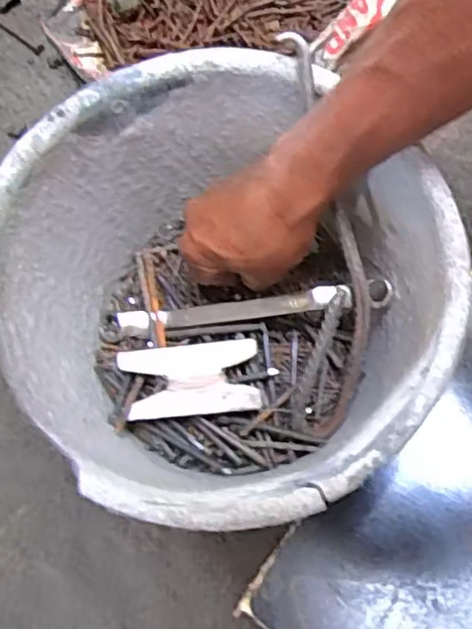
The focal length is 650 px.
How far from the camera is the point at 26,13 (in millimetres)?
639

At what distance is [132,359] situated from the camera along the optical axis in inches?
18.99

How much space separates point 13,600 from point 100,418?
0.163 metres

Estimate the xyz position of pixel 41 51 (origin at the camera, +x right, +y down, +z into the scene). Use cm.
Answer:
(-18.7, -25.4, 63.0)

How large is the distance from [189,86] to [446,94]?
177 millimetres

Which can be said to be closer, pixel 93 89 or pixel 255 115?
pixel 93 89

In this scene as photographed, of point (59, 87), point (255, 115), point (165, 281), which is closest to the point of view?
point (255, 115)

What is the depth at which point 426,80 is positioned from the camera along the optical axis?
0.295 meters

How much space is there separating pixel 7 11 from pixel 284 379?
0.451 metres

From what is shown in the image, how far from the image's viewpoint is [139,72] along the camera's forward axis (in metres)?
0.395

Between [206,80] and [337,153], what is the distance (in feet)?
0.382

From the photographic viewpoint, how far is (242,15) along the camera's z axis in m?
0.614

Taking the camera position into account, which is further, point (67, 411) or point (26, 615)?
point (26, 615)

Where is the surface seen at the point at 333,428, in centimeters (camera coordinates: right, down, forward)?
(7.2, 8.3, 48.0)

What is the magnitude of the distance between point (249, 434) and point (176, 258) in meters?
0.155

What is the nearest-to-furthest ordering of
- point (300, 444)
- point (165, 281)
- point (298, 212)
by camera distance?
1. point (298, 212)
2. point (300, 444)
3. point (165, 281)

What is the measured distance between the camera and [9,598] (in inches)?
19.83

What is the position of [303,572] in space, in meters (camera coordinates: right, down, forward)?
(0.050, 0.187, 0.483)

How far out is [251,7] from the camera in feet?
2.022

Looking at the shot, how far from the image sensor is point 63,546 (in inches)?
20.21

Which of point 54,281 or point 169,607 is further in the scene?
point 169,607

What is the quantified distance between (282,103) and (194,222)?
9.7cm

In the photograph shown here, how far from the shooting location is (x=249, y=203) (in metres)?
0.394
